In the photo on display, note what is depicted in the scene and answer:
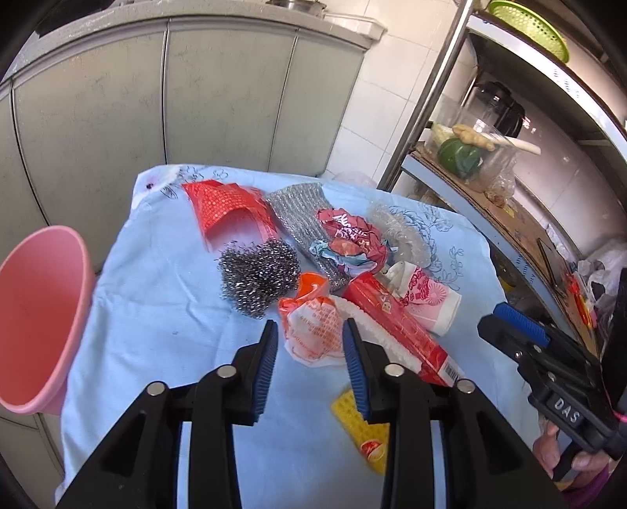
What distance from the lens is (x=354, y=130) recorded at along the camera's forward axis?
0.947 metres

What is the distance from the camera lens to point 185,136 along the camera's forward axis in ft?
1.740

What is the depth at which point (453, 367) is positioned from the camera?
162 millimetres

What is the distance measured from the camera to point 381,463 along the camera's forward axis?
0.125m

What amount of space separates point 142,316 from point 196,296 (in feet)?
0.172

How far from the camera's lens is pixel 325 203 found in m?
0.291

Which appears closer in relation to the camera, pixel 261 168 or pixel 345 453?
pixel 345 453

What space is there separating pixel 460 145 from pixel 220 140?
2.129 ft

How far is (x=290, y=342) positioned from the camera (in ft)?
0.505

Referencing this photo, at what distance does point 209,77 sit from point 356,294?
2.113ft

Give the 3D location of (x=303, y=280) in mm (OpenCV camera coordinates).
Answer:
(-6, 10, 170)

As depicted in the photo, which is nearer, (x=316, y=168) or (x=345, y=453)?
(x=345, y=453)

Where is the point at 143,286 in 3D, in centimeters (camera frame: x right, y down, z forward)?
(-14.9, 1.8, 17.6)

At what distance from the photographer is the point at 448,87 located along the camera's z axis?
1.865 ft

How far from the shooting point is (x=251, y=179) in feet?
0.933

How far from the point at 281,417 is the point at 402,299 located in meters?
0.149

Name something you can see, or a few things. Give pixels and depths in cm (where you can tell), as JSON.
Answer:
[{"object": "crumpled orange wrapper", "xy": [313, 327], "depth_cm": 14.7}, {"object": "pink bin", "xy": [37, 320]}]

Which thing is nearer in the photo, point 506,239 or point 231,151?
point 506,239
